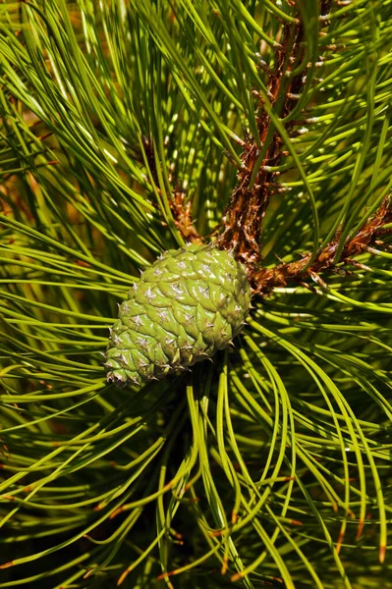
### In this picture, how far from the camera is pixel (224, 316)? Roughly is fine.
Roughly 50 cm.

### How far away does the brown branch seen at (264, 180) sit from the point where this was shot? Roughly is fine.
51 cm, roughly.

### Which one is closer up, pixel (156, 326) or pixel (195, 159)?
The closer one is pixel (156, 326).

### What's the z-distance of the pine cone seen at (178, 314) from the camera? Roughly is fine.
The depth is 49 cm.

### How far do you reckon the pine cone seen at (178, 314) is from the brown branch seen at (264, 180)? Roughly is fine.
Roughly 8 cm in a straight line.

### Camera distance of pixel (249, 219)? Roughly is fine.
About 53 cm.

